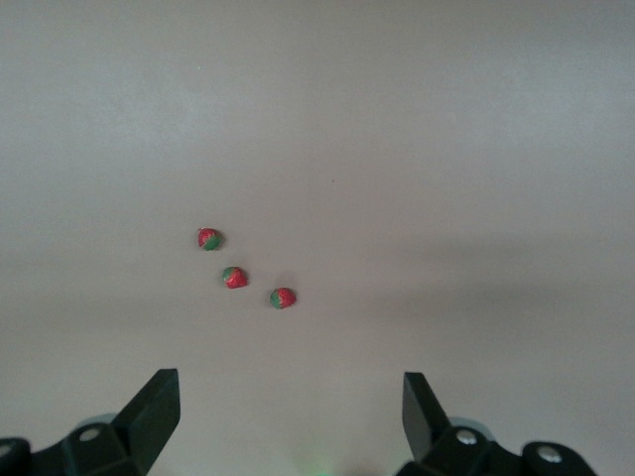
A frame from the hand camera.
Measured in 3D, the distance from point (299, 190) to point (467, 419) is 0.483 meters.
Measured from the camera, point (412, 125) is 0.550 meters away.
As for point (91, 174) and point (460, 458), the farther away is point (91, 174).
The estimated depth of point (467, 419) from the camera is 0.653 meters.
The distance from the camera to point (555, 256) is 0.593 meters.
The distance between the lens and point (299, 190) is 0.569 meters.
